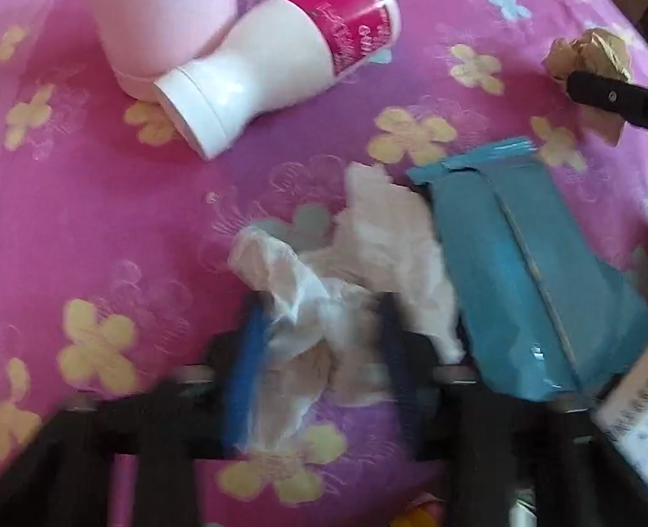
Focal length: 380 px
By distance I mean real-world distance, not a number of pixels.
The Euclidean distance from point 642,141 to point 235,124 measures 0.269 m.
The range from the camera to point 180,18 is 0.117 m.
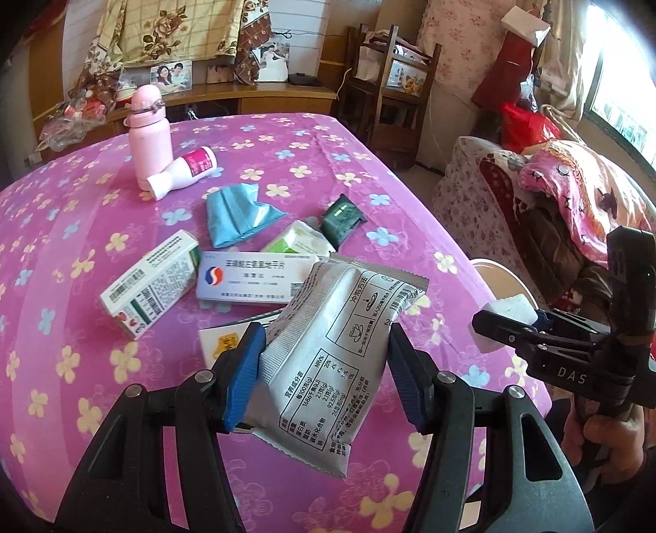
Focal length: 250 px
The Euclidean distance from point 280,107 to point 392,149 measures 0.706 m.
The range from the camera to point 392,149 is 1.373 m.
